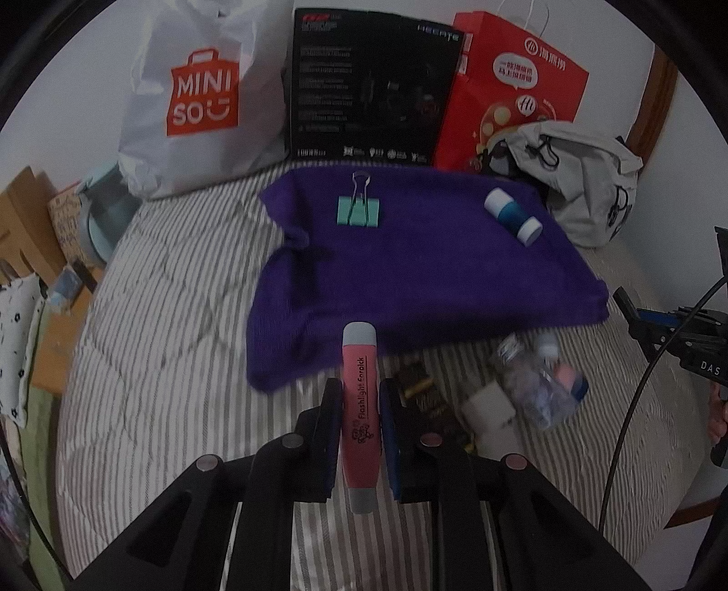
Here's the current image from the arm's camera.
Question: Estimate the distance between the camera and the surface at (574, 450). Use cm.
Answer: Approximately 16.4 cm

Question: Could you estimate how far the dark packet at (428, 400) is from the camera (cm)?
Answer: Approximately 17.8 cm

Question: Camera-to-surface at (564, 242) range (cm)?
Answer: Approximately 27.2 cm

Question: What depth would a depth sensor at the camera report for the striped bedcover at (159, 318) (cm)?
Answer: Approximately 20.0 cm

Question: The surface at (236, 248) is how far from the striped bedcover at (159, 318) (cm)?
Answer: Approximately 10.1 cm

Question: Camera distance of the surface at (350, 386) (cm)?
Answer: Approximately 11.7 cm

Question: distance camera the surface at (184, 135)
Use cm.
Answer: Approximately 21.9 cm

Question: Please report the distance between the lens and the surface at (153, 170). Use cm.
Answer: Approximately 24.4 cm

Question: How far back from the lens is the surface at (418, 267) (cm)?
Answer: Approximately 24.8 cm

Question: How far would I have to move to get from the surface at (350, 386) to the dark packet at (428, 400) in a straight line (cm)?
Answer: Approximately 8.3 cm

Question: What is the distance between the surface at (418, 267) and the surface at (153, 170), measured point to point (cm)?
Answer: Approximately 34.4 cm

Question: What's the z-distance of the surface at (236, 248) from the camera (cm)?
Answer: Approximately 25.0 cm

